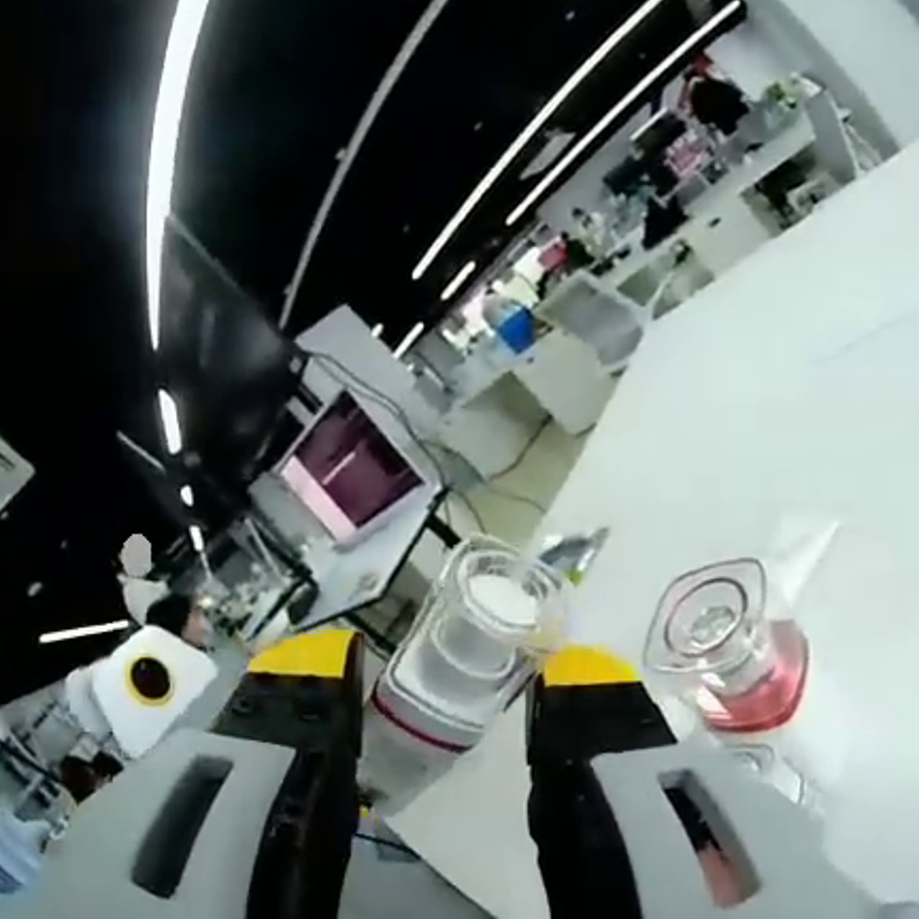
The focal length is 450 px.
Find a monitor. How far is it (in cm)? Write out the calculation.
Position in the image: (345, 471)
Edges: (307, 428), (385, 515)
Size in the image = sqrt((385 - 307)**2 + (515 - 428)**2) = 117 px
Physical size ~ 22.9 cm
Distance from the camera = focal length * physical size / size in the image = 450 * 22.9 / 117 = 88.1 cm
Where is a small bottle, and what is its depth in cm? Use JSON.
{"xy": [473, 658], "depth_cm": 9.2}
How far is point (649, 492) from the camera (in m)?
0.493
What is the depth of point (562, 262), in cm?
514.7
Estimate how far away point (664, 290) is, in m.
1.850
